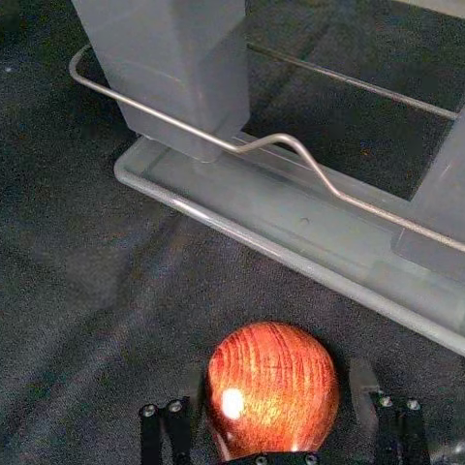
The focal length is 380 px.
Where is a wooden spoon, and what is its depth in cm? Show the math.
Location: (276, 388)
Edge pixels: (208, 393), (337, 382)
Apparent size = √((337 − 208)² + (393 − 382)²) = 129 px
True size ≈ 6.0 cm
Distance from the camera = focal length × true size / apparent size = 380 × 6.0 / 129 = 17.7 cm
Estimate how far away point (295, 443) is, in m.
0.159
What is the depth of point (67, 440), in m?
0.180
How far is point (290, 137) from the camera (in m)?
0.135
